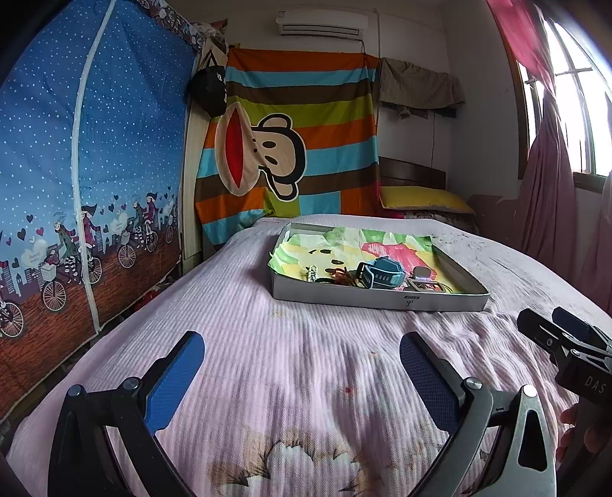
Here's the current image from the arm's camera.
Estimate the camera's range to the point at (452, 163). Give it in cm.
Around 158.7 centimeters.
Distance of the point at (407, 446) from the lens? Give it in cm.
Around 11.2 centimeters.
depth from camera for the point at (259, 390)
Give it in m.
Around 0.154 meters.
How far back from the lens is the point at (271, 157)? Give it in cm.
Around 149.5 centimeters.
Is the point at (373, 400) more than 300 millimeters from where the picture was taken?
No.
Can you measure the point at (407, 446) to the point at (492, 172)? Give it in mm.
Around 1734 millimeters.
